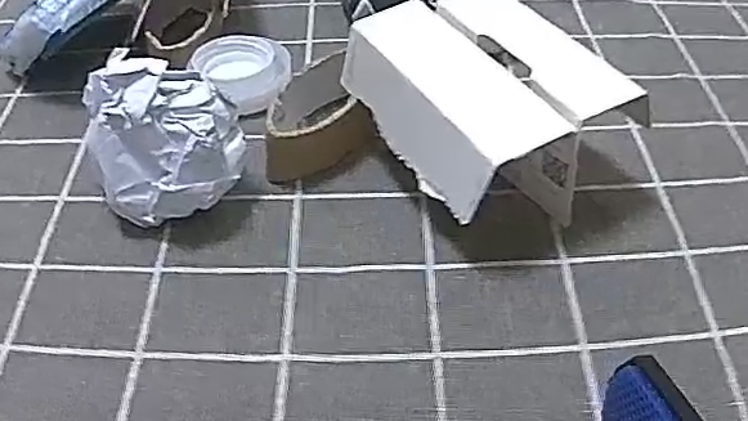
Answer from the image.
Suppose a gust pushed the crumpled paper ball leftward in the camera's view. Would that bring it nearer to the tape roll core side to side?
Answer: no
Which direction, as seen by the camera, would carry the crumpled paper ball toward the tape roll core rather than away from it: left or right?
Answer: right
To push the white lid off the farther of the photo's left and right edges, which side of it do I poke, left or right?
Answer: left
Imagine arms parked at each side of the frame. Which arm, left or right, would need to stretch more to reach the white lid?
Answer: right
